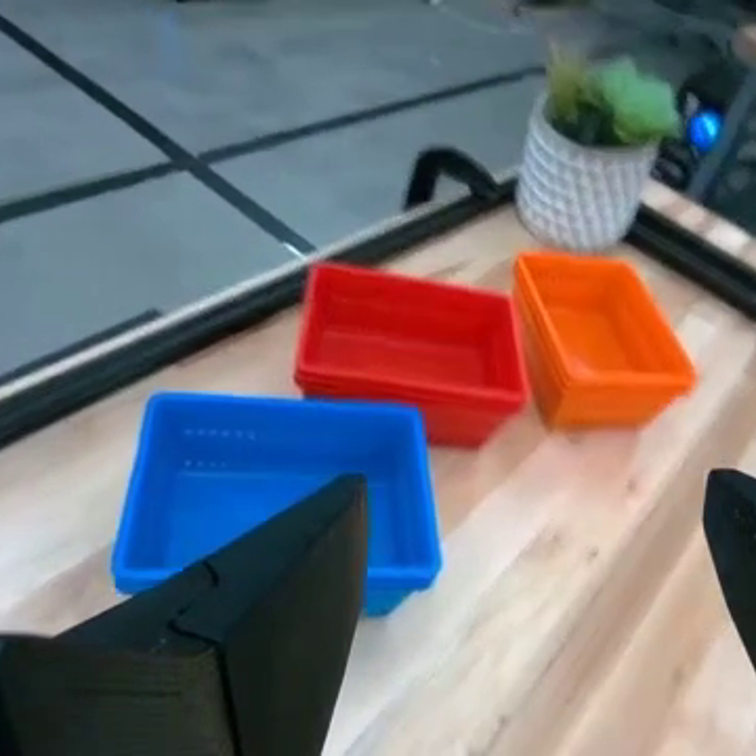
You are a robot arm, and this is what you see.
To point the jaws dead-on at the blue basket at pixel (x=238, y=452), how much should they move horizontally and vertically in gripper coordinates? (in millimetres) Left by 156 millimetres and down by 125 millimetres
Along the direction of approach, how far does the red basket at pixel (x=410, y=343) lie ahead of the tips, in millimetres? 426 millimetres
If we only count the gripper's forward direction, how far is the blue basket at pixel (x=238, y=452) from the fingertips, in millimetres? 280 millimetres
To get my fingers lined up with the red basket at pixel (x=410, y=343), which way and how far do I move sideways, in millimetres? Left by 63 millimetres
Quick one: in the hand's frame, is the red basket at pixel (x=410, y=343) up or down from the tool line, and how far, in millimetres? Down by 98 millimetres
